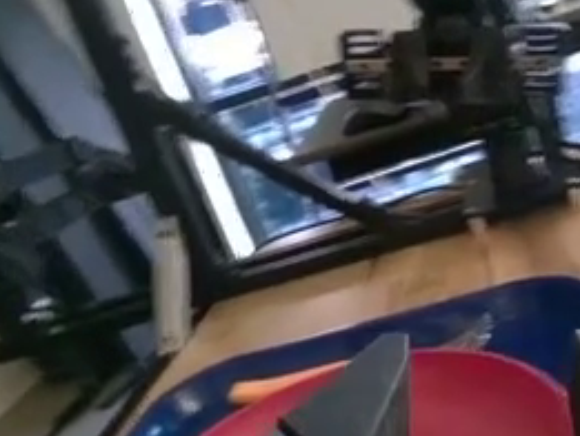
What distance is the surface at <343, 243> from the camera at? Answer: approx. 80.6 cm
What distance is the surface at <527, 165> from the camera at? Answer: approx. 72.0 cm
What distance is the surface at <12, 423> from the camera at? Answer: approx. 303.9 cm
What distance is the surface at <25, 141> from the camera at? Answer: approx. 295.7 cm
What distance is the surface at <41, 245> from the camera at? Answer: approx. 93.9 cm
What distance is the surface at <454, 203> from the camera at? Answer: approx. 79.5 cm
